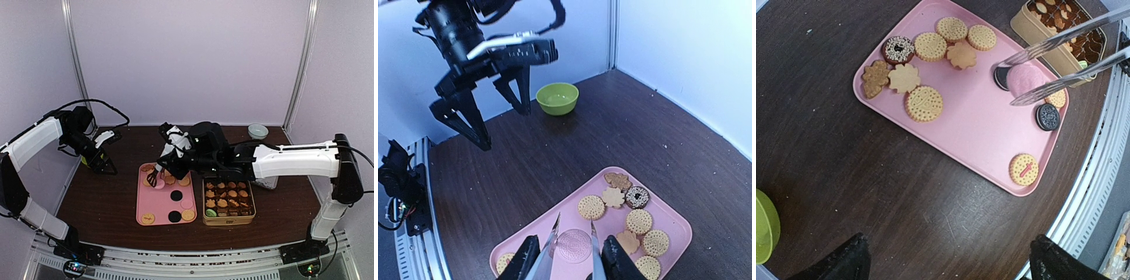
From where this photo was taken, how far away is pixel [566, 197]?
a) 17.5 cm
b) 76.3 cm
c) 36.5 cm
c

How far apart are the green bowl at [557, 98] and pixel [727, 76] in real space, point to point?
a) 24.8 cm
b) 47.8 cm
b

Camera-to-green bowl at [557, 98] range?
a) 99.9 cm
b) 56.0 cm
b

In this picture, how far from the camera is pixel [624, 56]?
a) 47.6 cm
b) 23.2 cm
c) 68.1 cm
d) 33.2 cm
c

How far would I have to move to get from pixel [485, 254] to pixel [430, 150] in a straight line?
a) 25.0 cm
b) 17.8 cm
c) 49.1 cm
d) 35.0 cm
d

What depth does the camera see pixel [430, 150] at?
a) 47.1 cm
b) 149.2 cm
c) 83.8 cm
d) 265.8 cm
a

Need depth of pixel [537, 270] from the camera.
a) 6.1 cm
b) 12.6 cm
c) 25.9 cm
a

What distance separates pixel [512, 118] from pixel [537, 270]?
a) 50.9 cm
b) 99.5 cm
a

